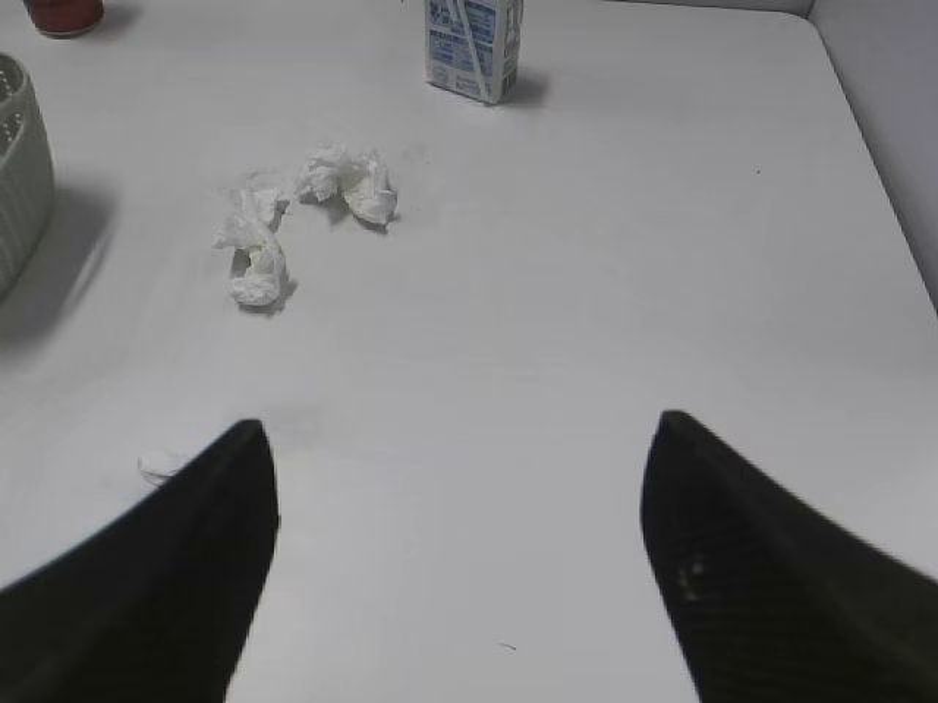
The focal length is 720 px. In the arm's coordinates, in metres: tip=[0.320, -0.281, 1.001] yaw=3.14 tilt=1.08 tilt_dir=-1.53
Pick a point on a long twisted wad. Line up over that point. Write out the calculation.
Long twisted wad: pixel (260, 226)
Going straight down, the gripper lands: below the image
Offset right in the image ≈ -0.140 m
Offset up in the image ≈ 0.279 m
Image right, in the arm's axes = (cos(yaw), sin(yaw)) = (cos(3.14), sin(3.14)) = (-1.000, 0.002)
Image up, in the arm's axes = (-sin(yaw), cos(yaw)) = (-0.002, -1.000)
Move = offset right × image right + offset up × image up = -0.140 × (-1.000, 0.002) + 0.279 × (-0.002, -1.000) = (0.139, -0.279) m
Target = tip + move = (0.320, -0.281) + (0.139, -0.279) = (0.459, -0.560) m
Distance to move = √(0.139² + (-0.279)²) = 0.312 m
Lined up already (within 0.02 m)? 0.312 ≥ 0.02, so no
